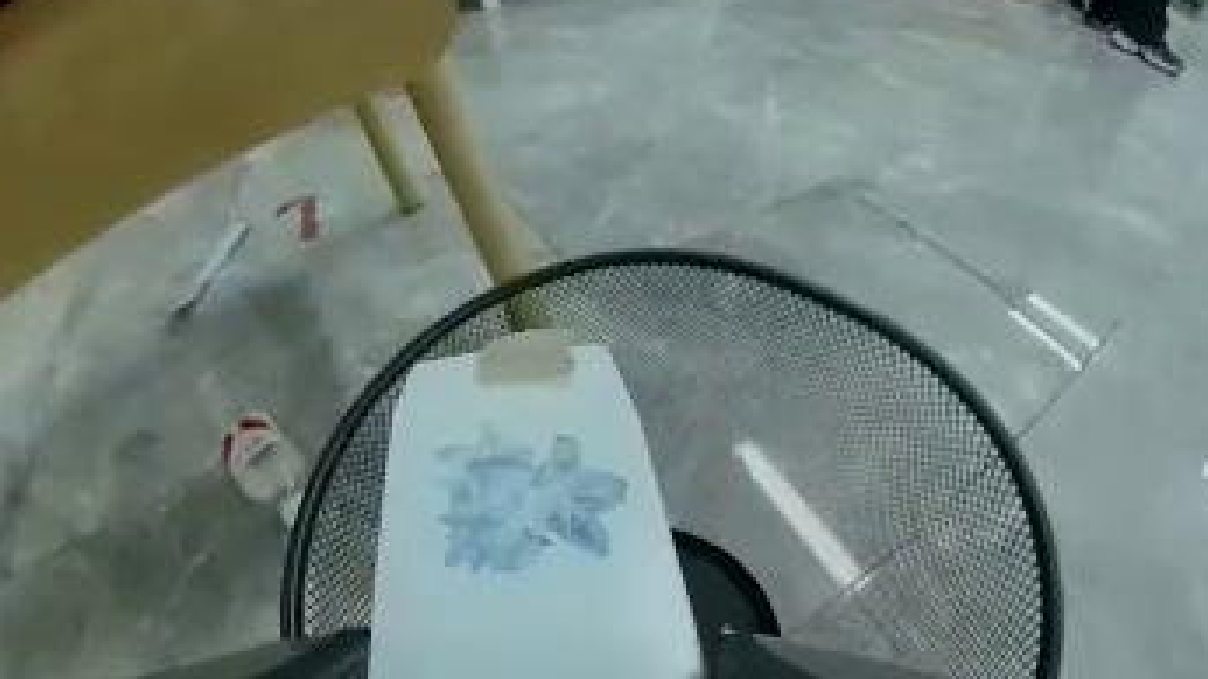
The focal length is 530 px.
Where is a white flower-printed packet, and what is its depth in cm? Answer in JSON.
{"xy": [530, 558], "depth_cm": 10.2}
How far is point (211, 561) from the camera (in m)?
0.453
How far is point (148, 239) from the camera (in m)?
0.890
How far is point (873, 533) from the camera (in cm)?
38.2
